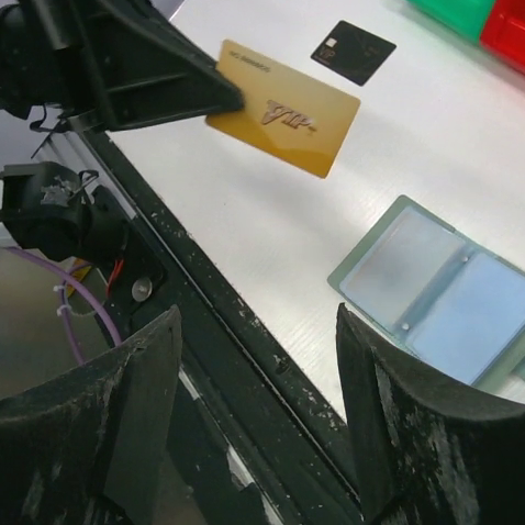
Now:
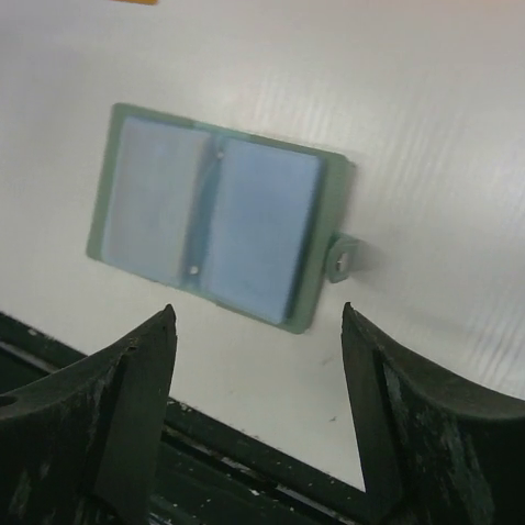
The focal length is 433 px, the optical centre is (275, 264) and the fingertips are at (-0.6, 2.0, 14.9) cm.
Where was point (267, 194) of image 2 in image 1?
[494, 300]
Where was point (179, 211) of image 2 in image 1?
[417, 282]
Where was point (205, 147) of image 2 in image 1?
[458, 250]
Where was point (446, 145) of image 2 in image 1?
out of view
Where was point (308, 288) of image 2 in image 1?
[492, 379]
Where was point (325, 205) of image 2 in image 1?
out of view
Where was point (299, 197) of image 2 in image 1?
[519, 314]
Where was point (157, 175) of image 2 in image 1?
[412, 252]
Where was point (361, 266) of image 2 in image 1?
out of view
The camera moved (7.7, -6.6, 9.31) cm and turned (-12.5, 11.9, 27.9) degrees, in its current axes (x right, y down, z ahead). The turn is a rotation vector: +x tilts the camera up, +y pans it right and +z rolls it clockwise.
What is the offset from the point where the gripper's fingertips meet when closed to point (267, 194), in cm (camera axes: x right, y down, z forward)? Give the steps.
Same point in image 1: (494, 300)
Lens distortion: small
Corrected for the turn = (494, 300) rotated by (12.5, -11.9, -27.9) degrees = (368, 128)
Disparity in x = 368 − 267 = 101 px
Pixels from centre = 368 − 275 = 93 px
Depth = (focal length × move right − pixels from centre × move ahead) ÷ disparity = (433 × 7.7 − 93 × 9.31) ÷ 101 = (3334.1 − 865.83) ÷ 101 = 2468.27 ÷ 101 = 24.4 cm
Right of the camera = (x − centre x) × depth ÷ focal length = (267 − 275) × 24.4 ÷ 433 = -0.5 cm
Down from the camera = (y − centre y) × depth ÷ focal length = (194 − 264) × 24.4 ÷ 433 = -3.9 cm
Offset = (right, down, depth) − fingertips = (-0.5, -3.9, 24.4) − (-0.6, 2.0, 14.9) = (0.1, -5.9, 9.5) cm
Between the fingers? no
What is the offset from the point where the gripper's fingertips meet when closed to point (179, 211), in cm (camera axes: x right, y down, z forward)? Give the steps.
Same point in image 1: (417, 282)
Lens distortion: small
Corrected for the turn = (417, 282) rotated by (12.5, -11.9, -27.9) degrees = (298, 145)
Disparity in x = 298 − 179 = 119 px
Pixels from centre = 298 − 275 = 23 px
Depth = (focal length × move right − pixels from centre × move ahead) ÷ disparity = (433 × 7.7 − 23 × 9.31) ÷ 119 = (3334.1 − 214.13) ÷ 119 = 3119.97 ÷ 119 = 26.2 cm
Right of the camera = (x − centre x) × depth ÷ focal length = (179 − 275) × 26.2 ÷ 433 = -5.8 cm
Down from the camera = (y − centre y) × depth ÷ focal length = (211 − 264) × 26.2 ÷ 433 = -3.2 cm
Offset = (right, down, depth) − fingertips = (-5.8, -3.2, 26.2) − (-0.6, 2.0, 14.9) = (-5.2, -5.2, 11.3) cm
Between the fingers? no
